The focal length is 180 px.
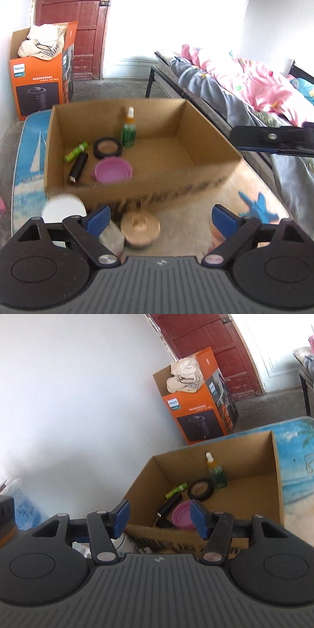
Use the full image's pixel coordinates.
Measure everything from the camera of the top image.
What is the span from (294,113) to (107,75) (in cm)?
189.4

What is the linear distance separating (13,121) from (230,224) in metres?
1.622

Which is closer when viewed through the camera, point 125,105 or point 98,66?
point 125,105

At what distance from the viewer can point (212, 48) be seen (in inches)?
78.50

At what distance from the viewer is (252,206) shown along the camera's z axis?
0.363 metres

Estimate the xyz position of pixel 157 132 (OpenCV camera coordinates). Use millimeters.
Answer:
(0, -62, 467)

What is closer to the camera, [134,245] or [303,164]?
[134,245]

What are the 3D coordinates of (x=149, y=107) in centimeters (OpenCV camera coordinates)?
(-1.7, -11.4, 40.7)

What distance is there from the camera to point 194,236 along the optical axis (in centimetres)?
28.7

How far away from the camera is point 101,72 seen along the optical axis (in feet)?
5.976

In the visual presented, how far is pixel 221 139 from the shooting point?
0.335 meters

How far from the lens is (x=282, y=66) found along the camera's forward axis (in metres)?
1.858

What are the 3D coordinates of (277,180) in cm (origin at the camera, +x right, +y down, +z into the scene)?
(33.8, 6.4, 42.5)

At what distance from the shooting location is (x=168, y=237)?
279 millimetres

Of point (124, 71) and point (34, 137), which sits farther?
point (124, 71)

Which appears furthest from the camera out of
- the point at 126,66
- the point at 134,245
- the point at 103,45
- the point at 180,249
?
the point at 126,66

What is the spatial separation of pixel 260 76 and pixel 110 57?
5.027 feet

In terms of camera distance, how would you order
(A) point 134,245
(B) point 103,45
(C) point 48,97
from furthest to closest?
1. (B) point 103,45
2. (C) point 48,97
3. (A) point 134,245

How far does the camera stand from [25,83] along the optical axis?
3.134ft

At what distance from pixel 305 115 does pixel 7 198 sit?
1472 mm

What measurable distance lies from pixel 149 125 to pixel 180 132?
0.294 ft

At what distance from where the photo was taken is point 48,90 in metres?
1.069

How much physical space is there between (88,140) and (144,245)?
0.889 feet
